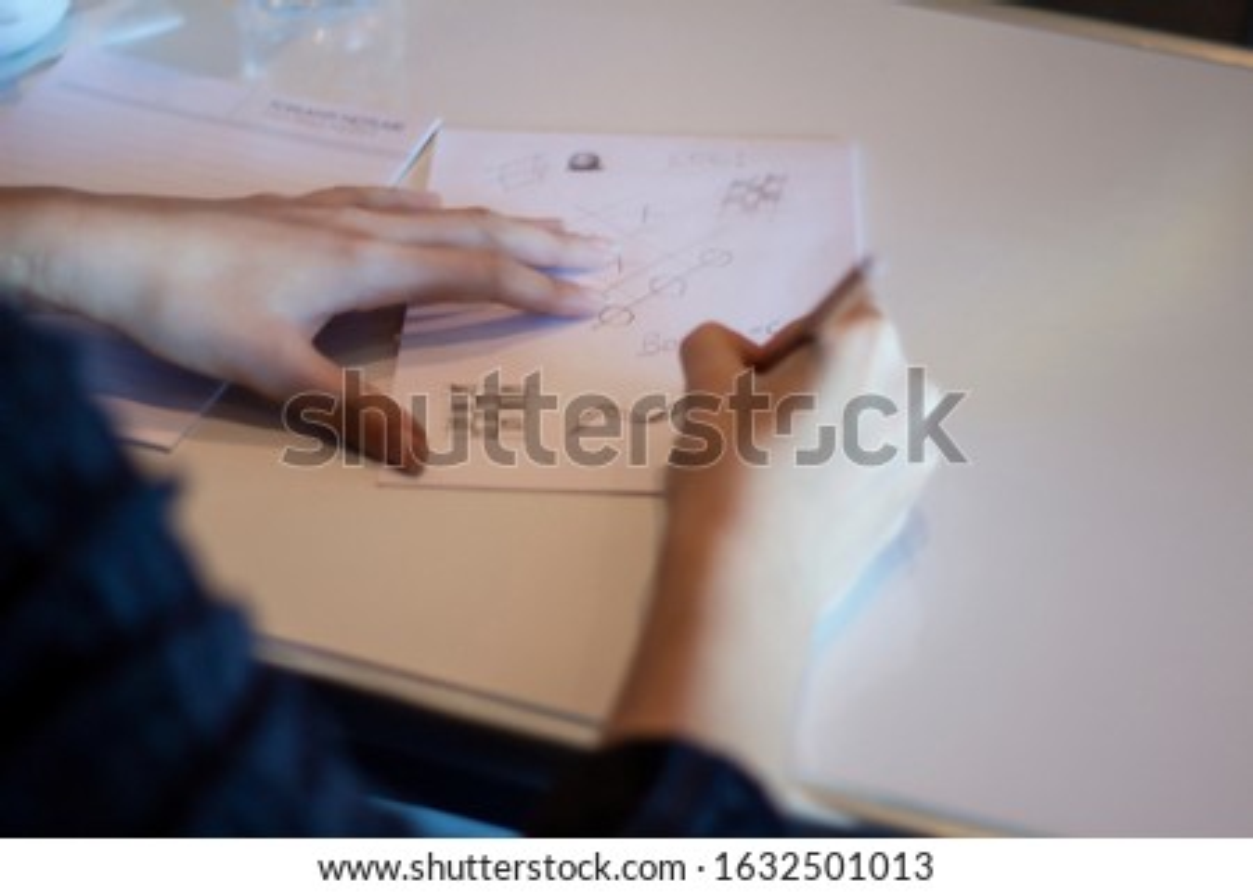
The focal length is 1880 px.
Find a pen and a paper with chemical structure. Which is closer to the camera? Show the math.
Pen: at (817, 318), depth ≈ 66.9 cm
Paper with chemical structure: at (650, 296), depth ≈ 75.4 cm
Comparison: 66.9 < 75.4
Closer: pen
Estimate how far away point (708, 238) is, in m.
0.77
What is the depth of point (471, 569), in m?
0.66
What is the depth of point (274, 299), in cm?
71.8
